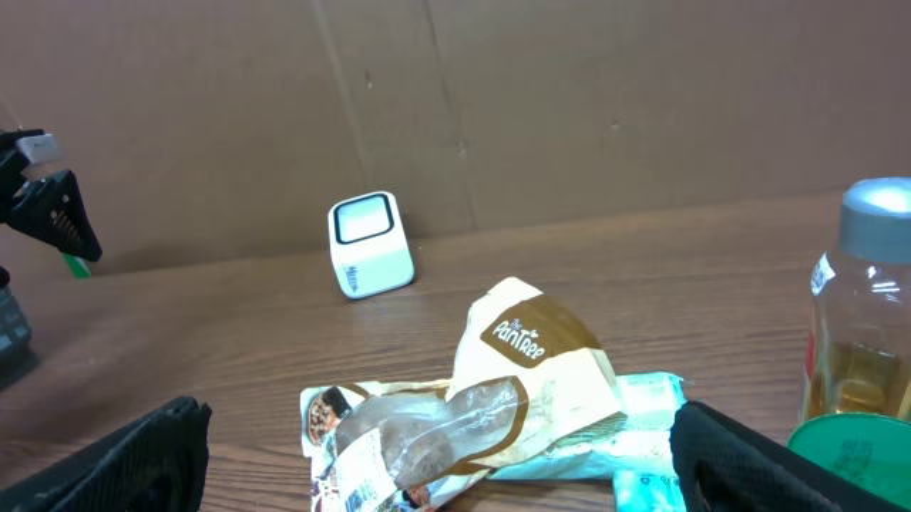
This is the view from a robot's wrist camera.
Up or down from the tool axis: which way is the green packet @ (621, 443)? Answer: down
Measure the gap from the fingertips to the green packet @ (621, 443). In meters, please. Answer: 0.210 meters
